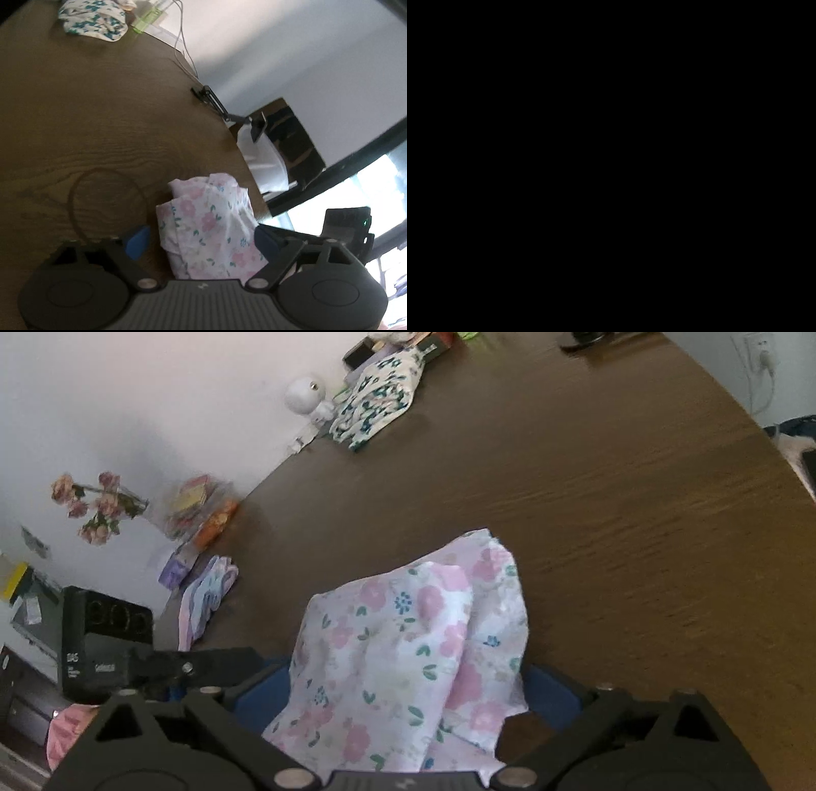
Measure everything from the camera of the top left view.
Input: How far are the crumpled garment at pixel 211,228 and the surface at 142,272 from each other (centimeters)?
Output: around 10.2 cm
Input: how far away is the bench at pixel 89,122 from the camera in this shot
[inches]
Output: around 6.3 in
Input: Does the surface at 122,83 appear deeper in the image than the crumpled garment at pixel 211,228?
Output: yes
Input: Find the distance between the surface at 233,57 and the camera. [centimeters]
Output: around 72.9 cm
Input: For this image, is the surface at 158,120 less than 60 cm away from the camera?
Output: yes
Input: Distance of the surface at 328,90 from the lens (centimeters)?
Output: around 89.3 cm
